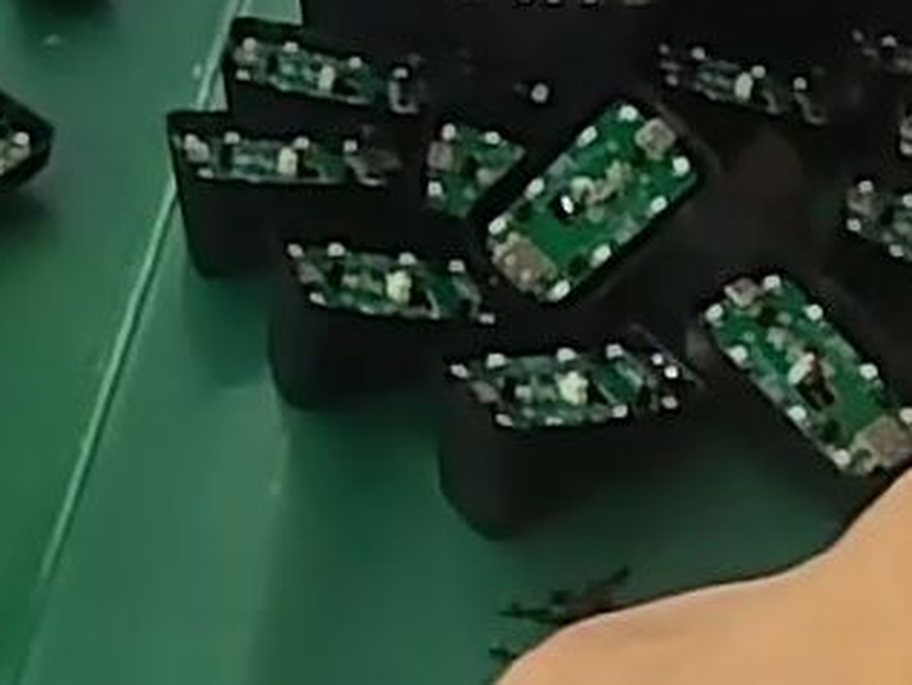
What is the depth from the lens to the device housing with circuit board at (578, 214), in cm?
47.8
